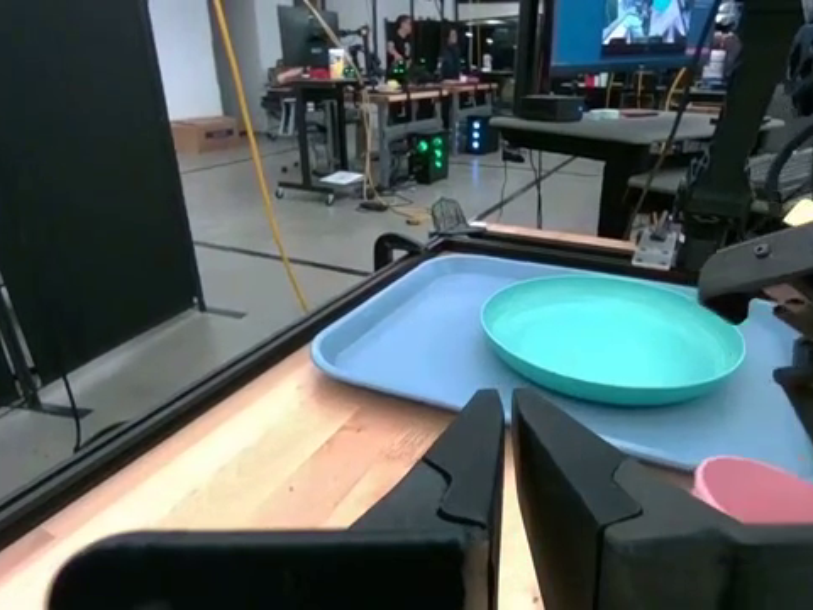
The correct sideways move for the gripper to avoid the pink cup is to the left.
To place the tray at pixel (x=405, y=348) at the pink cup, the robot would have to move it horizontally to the right in the image.
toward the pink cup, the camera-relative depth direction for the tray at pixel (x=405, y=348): closer
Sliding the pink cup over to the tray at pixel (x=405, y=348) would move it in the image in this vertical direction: up.
